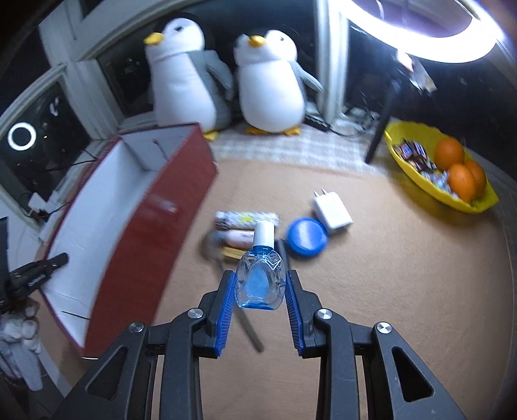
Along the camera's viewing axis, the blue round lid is 0.23 meters out.
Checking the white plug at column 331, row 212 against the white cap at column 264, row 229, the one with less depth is the white cap.
